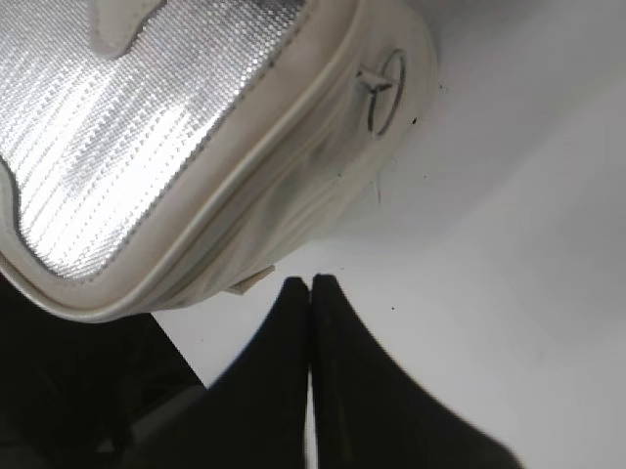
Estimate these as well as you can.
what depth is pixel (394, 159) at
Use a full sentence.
Along the camera's viewing axis, pixel (394, 159) is 238 millimeters out.

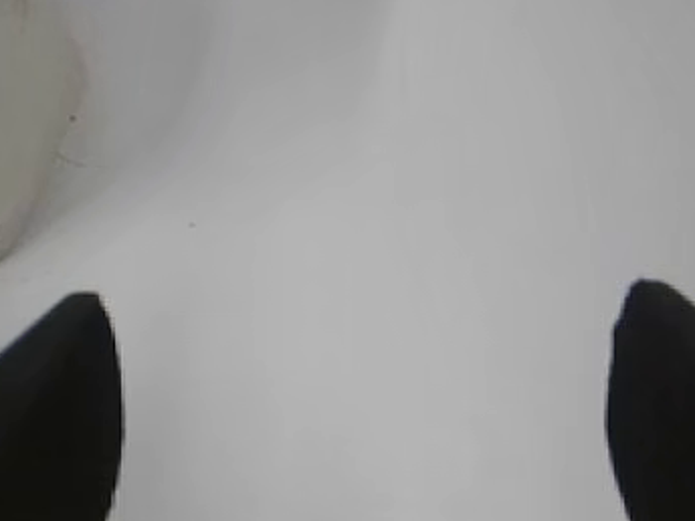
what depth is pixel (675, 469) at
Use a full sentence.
Along the camera's viewing axis, pixel (675, 469) is 103 millimeters out.

